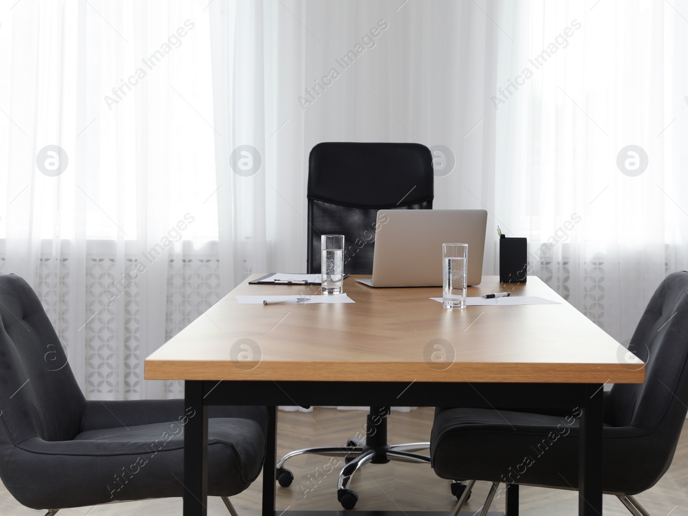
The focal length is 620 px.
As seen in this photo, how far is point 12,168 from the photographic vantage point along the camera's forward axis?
3.18 metres

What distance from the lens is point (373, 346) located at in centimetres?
103

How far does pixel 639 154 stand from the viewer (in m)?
3.13

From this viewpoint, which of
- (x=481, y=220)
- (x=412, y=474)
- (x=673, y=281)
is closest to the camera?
(x=673, y=281)

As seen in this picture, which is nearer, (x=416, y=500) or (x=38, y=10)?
(x=416, y=500)

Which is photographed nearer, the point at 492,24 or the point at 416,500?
the point at 416,500

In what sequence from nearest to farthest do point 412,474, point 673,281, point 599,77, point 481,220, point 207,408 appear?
point 207,408
point 673,281
point 481,220
point 412,474
point 599,77

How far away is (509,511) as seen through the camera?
6.07 ft

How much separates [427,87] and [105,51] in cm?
164

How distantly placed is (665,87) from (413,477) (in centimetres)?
229

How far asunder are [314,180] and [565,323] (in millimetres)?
1404

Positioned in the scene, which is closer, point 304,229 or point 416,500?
point 416,500

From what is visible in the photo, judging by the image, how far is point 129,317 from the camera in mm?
3242

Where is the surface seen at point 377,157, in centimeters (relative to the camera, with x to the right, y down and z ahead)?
(14, -40, 251)

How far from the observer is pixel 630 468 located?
1.25 metres

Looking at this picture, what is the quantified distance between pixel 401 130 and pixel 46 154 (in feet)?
5.96

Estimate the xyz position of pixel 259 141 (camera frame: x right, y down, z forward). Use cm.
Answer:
(-43, -59, 316)

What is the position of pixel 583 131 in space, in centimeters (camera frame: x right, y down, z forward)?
(120, -63, 312)

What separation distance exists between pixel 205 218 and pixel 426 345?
2.40m

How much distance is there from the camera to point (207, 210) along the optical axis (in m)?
3.24

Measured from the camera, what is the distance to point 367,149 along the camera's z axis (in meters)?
2.52

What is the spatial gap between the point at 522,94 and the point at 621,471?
230 centimetres

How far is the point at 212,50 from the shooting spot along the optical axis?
311 cm
